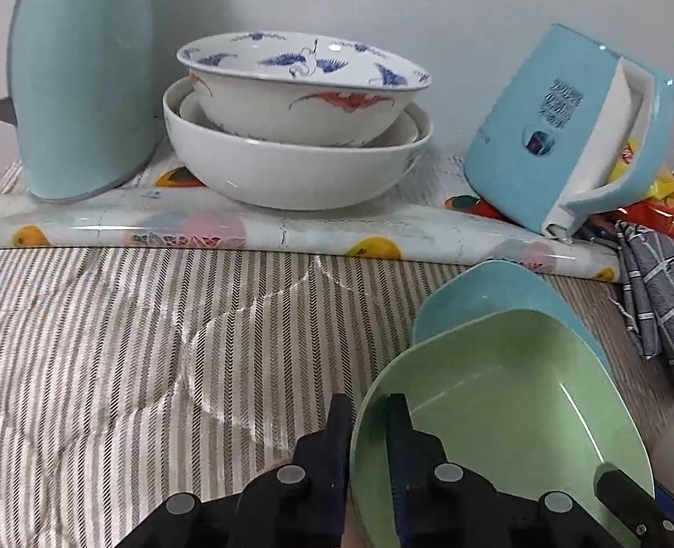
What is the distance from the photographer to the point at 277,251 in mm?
227

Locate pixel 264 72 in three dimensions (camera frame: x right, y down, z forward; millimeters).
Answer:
(-67, -180, 278)

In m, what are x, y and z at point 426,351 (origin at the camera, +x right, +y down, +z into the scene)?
(0.032, 0.027, 0.122)

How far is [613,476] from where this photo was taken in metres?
0.112

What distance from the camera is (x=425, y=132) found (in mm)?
231

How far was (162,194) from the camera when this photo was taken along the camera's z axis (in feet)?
0.754

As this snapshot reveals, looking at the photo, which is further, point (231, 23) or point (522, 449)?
point (231, 23)

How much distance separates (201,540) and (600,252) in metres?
0.375

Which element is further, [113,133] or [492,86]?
[492,86]

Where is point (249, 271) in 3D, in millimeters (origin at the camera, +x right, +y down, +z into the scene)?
(-55, -2, 218)

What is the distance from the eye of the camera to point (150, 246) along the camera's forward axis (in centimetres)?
20.8

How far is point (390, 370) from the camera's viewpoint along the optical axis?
0.367ft

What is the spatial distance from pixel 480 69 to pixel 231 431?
40.1 cm

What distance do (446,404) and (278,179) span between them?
0.465 feet

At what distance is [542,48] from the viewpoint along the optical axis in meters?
0.233

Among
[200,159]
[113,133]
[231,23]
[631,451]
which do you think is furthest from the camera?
[231,23]

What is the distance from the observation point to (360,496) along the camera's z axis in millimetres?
91

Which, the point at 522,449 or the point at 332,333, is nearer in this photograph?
the point at 522,449

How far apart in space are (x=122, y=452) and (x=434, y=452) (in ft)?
0.483

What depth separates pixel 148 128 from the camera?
0.830 ft

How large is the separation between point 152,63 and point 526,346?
32.0 cm

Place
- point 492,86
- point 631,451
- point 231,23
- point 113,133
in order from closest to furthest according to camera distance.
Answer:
point 631,451, point 113,133, point 231,23, point 492,86
